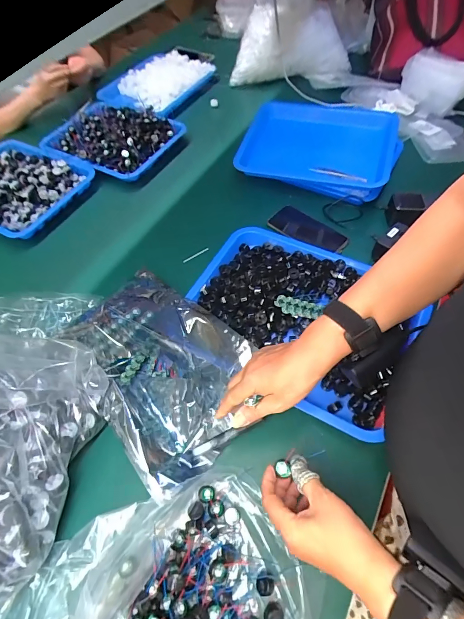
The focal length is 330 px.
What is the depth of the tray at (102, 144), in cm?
77.8
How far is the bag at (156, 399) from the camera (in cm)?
51.4
